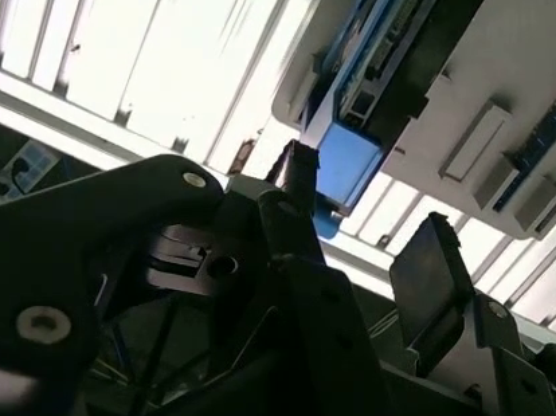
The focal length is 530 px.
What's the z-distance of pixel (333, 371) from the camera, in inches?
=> It's roughly 3 in from the lens.
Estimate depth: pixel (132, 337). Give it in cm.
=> Approximately 147 cm.
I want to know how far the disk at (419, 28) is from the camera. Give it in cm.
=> About 17 cm from the camera.
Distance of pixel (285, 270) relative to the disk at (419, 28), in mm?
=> Around 113 mm.
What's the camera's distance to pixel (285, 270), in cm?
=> Roughly 9 cm from the viewpoint.
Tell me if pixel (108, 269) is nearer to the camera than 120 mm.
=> Yes.
